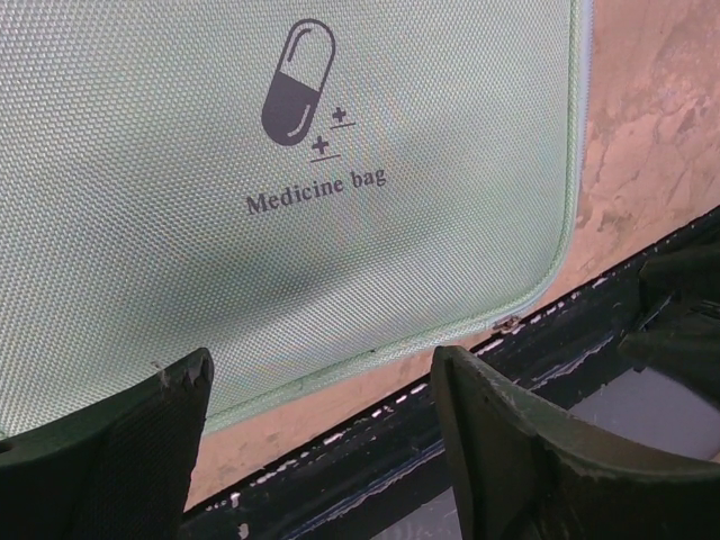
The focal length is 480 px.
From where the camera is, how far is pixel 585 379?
0.429 m

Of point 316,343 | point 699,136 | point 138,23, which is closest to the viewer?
point 138,23

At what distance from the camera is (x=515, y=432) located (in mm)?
88

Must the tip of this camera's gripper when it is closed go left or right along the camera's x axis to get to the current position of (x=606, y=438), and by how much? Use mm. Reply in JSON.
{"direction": "right", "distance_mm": 51}

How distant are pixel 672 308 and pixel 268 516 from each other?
0.387 meters

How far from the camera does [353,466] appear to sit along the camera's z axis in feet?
1.149

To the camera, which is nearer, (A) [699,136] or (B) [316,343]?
(B) [316,343]

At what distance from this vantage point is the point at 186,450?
0.398 feet

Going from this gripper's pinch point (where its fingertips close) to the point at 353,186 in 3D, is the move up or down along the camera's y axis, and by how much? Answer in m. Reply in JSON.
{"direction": "up", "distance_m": 0.056}

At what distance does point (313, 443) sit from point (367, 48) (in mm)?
260

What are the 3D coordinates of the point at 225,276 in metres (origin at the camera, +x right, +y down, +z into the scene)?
(-0.046, 0.002, 0.164)

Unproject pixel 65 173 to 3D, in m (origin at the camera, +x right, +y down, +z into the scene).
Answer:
(-0.084, -0.027, 0.136)

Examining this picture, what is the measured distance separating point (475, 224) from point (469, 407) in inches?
3.89

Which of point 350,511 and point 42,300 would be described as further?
point 350,511

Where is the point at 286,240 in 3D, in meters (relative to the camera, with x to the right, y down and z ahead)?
(-0.026, -0.010, 0.169)

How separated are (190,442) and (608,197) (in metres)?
0.359

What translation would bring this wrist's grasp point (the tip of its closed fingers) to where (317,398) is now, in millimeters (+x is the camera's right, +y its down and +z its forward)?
(-19, 59, 172)

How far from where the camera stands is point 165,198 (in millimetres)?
148

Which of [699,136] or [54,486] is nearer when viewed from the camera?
[54,486]

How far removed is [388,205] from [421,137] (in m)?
0.028

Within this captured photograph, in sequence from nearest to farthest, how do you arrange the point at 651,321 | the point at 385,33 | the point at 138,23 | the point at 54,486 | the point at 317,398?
the point at 54,486 → the point at 138,23 → the point at 385,33 → the point at 317,398 → the point at 651,321

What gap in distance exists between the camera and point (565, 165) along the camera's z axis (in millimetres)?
216

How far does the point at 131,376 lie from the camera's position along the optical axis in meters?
0.163

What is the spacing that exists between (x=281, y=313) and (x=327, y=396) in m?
0.160

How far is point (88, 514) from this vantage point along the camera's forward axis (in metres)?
0.077

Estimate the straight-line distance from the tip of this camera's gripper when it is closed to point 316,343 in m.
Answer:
0.043

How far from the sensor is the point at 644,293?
0.427 m
